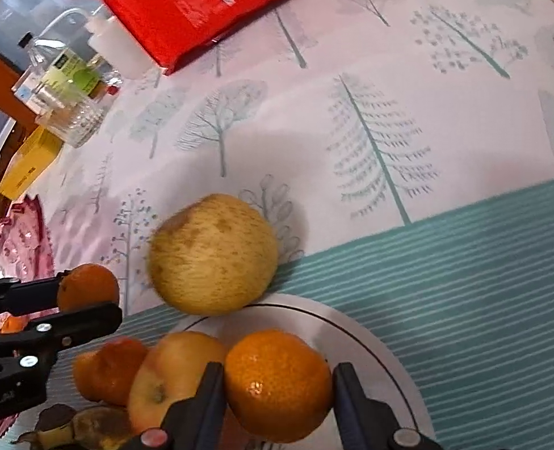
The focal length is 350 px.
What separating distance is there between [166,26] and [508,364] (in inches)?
18.01

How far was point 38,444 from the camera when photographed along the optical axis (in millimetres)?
142

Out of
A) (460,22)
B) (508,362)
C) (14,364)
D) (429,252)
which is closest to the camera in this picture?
(14,364)

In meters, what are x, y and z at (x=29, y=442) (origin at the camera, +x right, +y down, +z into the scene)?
(-0.153, 0.124, 0.139)

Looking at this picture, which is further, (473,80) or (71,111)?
(71,111)

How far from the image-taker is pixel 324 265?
0.187 m

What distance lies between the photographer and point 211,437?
0.082 meters

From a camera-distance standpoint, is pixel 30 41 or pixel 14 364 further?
pixel 30 41

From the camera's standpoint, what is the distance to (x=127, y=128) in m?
0.401

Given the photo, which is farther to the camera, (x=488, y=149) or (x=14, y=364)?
(x=488, y=149)

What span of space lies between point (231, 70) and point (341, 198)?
0.740 ft

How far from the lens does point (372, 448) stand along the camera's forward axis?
6.8cm

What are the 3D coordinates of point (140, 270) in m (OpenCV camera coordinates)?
(-0.108, 0.033, 0.258)

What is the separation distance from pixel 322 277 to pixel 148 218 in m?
0.171

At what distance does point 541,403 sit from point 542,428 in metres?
0.012

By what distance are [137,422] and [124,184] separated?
0.850 ft

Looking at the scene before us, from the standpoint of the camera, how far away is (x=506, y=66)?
196 mm

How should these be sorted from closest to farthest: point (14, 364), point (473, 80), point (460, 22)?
point (14, 364) < point (473, 80) < point (460, 22)

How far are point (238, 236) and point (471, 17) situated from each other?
28.5 centimetres

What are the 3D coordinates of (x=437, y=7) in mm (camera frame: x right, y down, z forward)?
(150, -217, 261)

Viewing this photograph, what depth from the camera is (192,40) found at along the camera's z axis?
379 mm

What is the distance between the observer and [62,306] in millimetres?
163

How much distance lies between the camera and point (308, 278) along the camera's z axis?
7.42 inches
